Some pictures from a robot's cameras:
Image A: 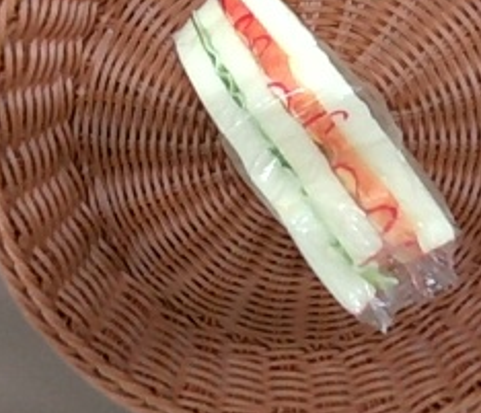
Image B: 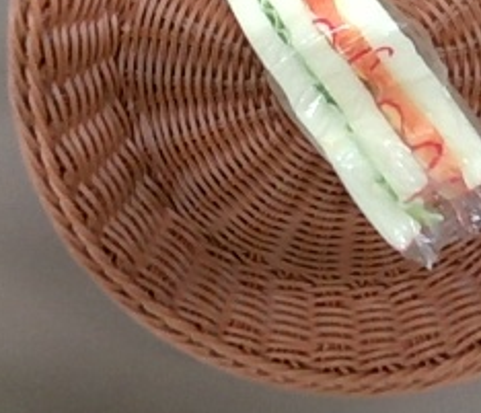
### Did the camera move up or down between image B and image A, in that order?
Up

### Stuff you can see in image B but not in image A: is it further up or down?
Down

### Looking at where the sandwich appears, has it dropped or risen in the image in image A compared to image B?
Dropped

